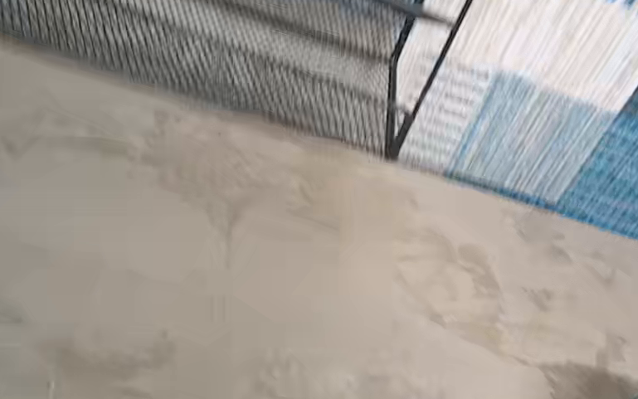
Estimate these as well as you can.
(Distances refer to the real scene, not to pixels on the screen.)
<question>Compute the norm of the vector from pixel x=567, y=283 to pixel x=347, y=373.</question>
<answer>21.5 cm</answer>
<question>Give me the range from the camera to pixel x=405, y=245.</question>
<answer>41.8 cm</answer>
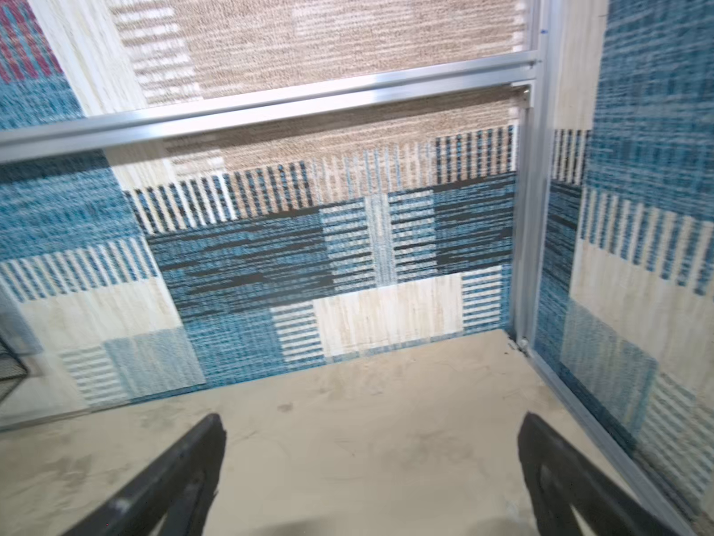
<question>Compute the norm of the vector from pixel x=312, y=457 to pixel x=516, y=279.</question>
<answer>39.7 cm</answer>
<question>Give me the range from the camera to pixel x=688, y=430.</question>
<answer>27.5 cm</answer>
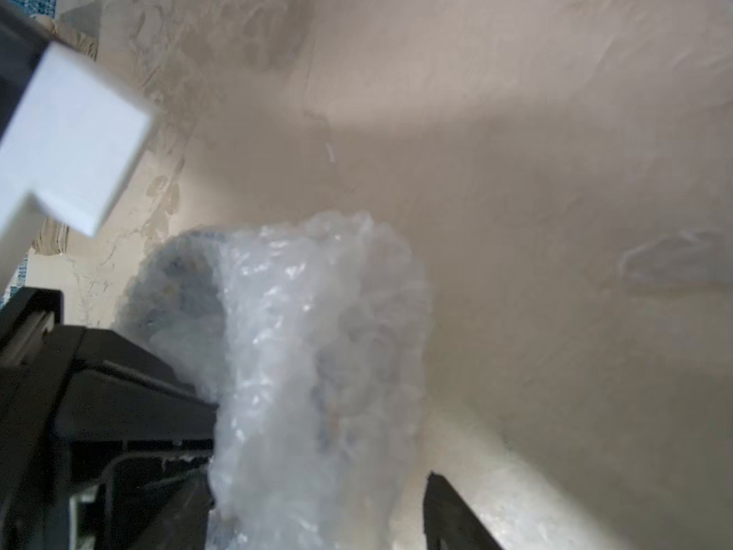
<question>Compute the norm of the vector from pixel x=652, y=210 to pixel x=550, y=51.</question>
<answer>5.1 cm</answer>
<question>Give me the range from the camera to pixel x=550, y=51.</question>
<answer>11.9 cm</answer>
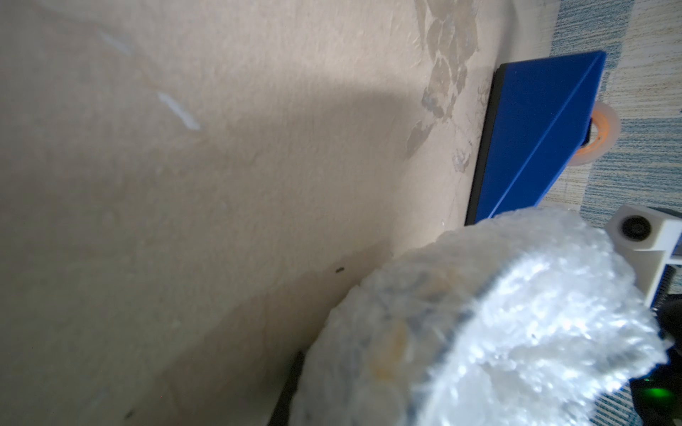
<question>Compute the norm of the vector from pixel x=415, y=65 to pixel x=246, y=186.</question>
<answer>9.6 cm</answer>
<question>Give me the range from the camera to pixel x=552, y=100.</question>
<answer>19.4 cm</answer>
